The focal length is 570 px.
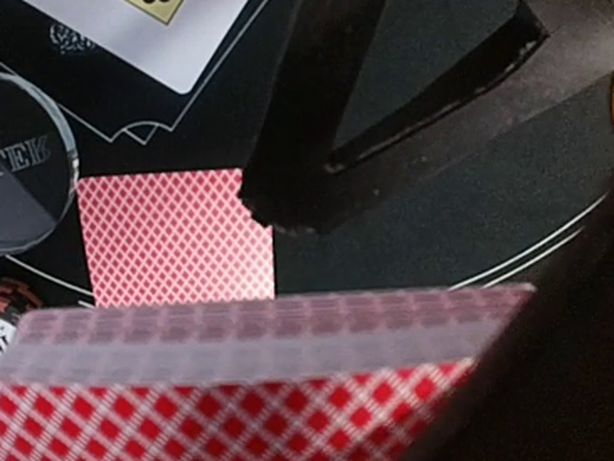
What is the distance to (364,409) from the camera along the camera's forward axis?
0.049 m

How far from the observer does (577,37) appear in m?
0.086

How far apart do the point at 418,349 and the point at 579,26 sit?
0.067 meters

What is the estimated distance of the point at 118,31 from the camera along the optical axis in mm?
157

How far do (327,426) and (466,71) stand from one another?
0.069m

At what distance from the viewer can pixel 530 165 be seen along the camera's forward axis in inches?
7.54

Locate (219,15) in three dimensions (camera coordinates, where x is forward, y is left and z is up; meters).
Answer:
(0.159, 0.026, 0.064)

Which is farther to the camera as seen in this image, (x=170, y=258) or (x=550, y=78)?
(x=170, y=258)

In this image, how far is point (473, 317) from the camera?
0.057 m

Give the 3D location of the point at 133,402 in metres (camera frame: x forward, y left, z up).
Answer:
(0.047, 0.015, -0.015)

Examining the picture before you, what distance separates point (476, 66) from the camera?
3.68 inches

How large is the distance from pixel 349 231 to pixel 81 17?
0.363 feet

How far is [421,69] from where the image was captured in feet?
0.570

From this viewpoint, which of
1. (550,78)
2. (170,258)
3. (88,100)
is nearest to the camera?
(550,78)

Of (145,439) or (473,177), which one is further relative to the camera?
(473,177)

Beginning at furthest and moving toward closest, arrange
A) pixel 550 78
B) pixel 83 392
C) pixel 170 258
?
pixel 170 258 → pixel 550 78 → pixel 83 392

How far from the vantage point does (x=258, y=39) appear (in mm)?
164

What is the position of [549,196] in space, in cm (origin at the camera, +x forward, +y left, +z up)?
(19.7, -9.0, 1.2)

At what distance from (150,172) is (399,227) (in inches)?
3.36

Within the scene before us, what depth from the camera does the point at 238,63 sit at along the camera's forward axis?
0.544ft

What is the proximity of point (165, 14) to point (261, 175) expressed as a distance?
0.093 metres

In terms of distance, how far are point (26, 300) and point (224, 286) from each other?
69 millimetres

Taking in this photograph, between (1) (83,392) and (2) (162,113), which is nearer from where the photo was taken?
(1) (83,392)
